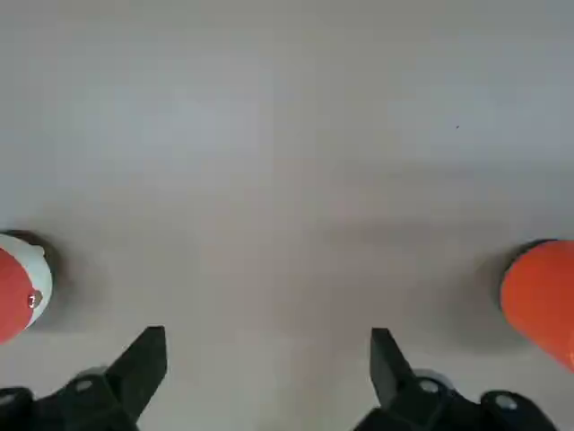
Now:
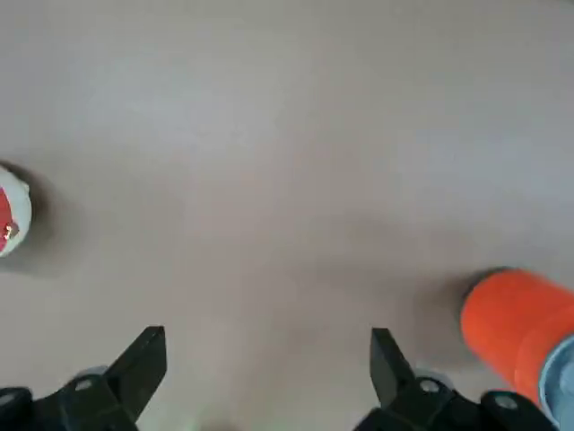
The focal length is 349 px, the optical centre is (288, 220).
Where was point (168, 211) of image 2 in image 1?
[182, 247]
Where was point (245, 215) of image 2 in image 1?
[259, 236]
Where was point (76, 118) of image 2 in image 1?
[73, 172]
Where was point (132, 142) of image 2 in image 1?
[132, 185]
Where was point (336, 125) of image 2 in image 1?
[335, 126]
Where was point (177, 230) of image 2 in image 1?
[195, 263]
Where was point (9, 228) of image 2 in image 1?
[33, 297]
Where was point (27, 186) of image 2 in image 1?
[41, 249]
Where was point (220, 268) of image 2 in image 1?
[245, 293]
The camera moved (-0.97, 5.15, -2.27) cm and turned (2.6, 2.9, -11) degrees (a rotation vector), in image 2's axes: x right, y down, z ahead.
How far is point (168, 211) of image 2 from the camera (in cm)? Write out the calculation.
In image 1: (182, 247)
Lens distortion: small
Corrected for the turn = (182, 247) rotated by (-2.6, -2.9, 11) degrees = (157, 241)
Shift in y = 241 - 211 = 30 px
Pixels from centre = 241 - 220 = 21 px
Depth = (focal length * move down - pixels from centre * move ahead) / shift = (349 * 5.15 - 21 * (-2.27)) / 30 = (1797.35 - (-47.67)) / 30 = 1845.02 / 30 = 61.5 cm
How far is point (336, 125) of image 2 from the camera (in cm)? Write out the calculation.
In image 1: (335, 126)
Lens distortion: small
Corrected for the turn = (335, 126) rotated by (-2.6, -2.9, 11) degrees = (332, 152)
Shift in y = 152 - 125 = 27 px
Pixels from centre = 152 - 220 = -68 px
Depth = (focal length * move down - pixels from centre * move ahead) / shift = (349 * 5.15 - (-68) * (-2.27)) / 27 = (1797.35 - 154.36) / 27 = 1642.99 / 27 = 60.9 cm
